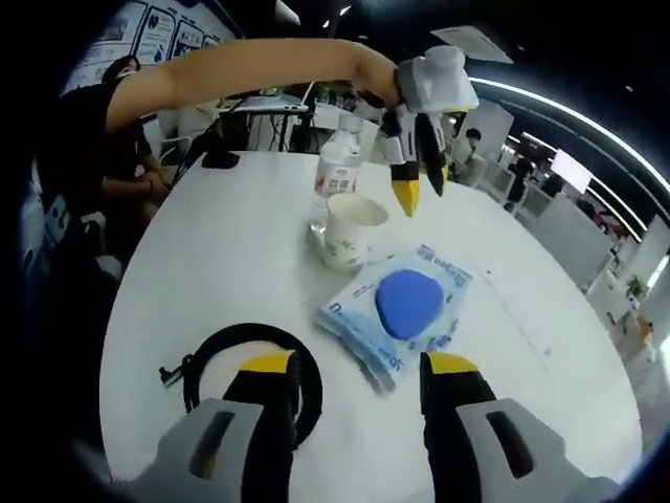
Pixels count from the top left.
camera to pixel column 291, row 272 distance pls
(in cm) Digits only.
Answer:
25.8
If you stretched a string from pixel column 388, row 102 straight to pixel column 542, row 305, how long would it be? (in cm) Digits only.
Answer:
50.0
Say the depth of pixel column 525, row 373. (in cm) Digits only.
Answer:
21.5
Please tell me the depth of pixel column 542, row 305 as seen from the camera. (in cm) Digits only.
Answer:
35.6
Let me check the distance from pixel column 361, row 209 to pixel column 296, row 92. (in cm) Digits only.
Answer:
58.2
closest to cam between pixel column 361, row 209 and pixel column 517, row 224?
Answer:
pixel column 361, row 209
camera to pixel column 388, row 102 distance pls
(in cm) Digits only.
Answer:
19.4
